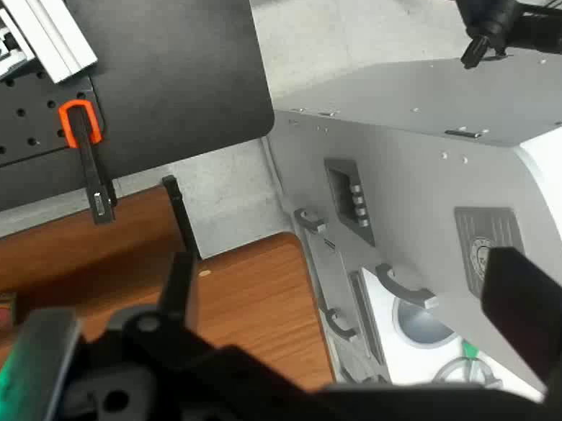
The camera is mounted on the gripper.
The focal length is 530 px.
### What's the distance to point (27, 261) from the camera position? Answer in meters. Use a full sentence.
The range from the camera to point (27, 261) is 1.100 meters.

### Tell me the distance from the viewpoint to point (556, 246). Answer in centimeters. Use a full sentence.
In camera coordinates, point (556, 246) has a depth of 43.8 centimeters.

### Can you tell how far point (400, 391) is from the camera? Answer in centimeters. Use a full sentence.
In camera coordinates, point (400, 391) has a depth of 9.9 centimeters.

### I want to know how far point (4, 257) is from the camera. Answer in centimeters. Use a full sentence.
From where the picture was taken, point (4, 257) is about 108.5 centimeters away.

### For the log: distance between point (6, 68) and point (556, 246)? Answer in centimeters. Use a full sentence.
Point (6, 68) and point (556, 246) sit about 46.1 centimeters from each other.

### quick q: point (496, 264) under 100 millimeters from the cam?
No.

